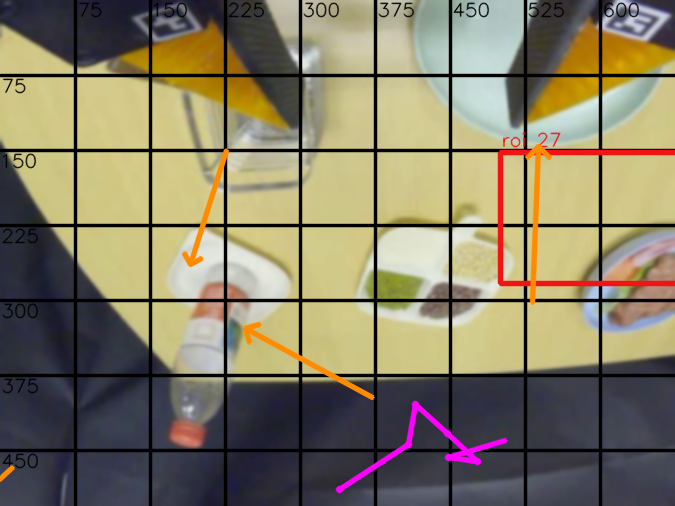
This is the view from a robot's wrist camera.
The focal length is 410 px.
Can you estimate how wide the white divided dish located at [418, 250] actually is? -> About 17.5 cm across.
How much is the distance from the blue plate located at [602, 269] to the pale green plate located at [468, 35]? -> Roughly 32.8 cm.
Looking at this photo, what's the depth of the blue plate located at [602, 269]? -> Close to 43.0 cm.
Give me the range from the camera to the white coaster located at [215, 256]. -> About 42.6 cm.
